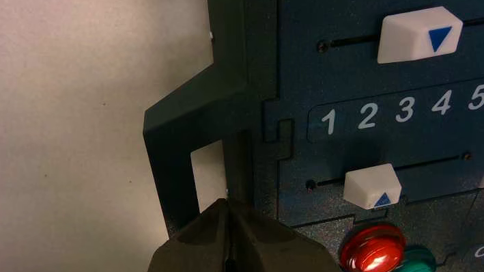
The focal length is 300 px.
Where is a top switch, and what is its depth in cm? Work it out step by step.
Pixel: (420, 32)
Edges: (414, 11), (423, 58)
Apparent size = √((423 - 414)² + (58 - 11)²) = 48 px
Real size ≈ 1.5 cm
Distance from the camera = focal length × real size / apparent size = 300 × 1.5 / 48 = 9.4 cm
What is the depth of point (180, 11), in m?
0.153
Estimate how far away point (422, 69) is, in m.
0.104
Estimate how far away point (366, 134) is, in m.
0.114
